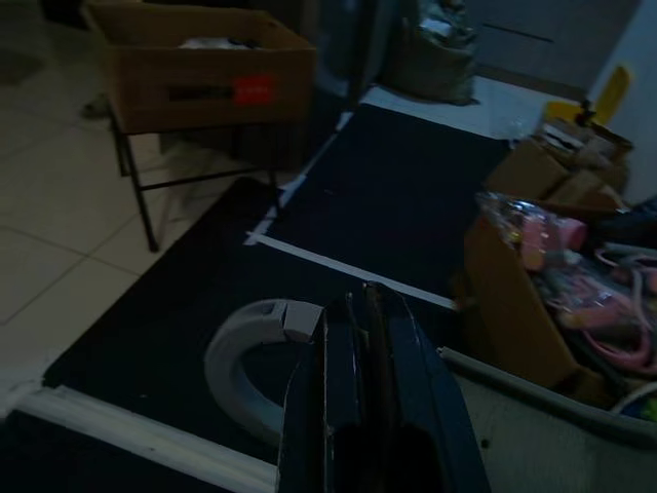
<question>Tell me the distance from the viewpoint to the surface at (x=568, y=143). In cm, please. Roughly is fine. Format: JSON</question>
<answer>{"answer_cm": 129}</answer>
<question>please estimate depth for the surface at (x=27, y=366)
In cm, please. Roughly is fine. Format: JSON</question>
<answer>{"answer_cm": 89}</answer>
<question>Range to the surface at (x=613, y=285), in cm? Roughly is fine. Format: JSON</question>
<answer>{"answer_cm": 80}</answer>
